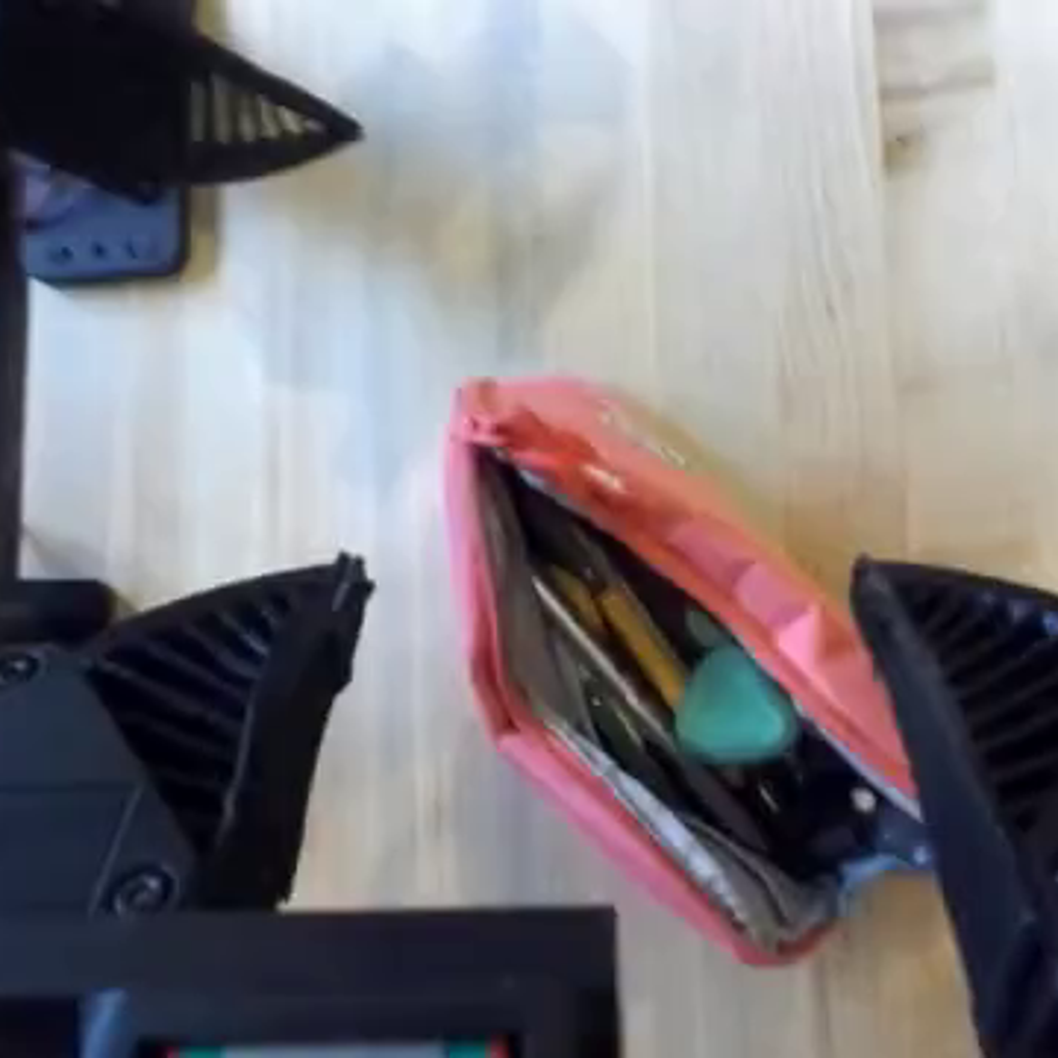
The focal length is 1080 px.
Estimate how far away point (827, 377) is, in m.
0.416
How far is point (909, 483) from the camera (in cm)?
40.7
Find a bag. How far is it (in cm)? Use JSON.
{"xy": [645, 615], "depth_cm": 37.9}
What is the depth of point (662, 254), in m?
0.431
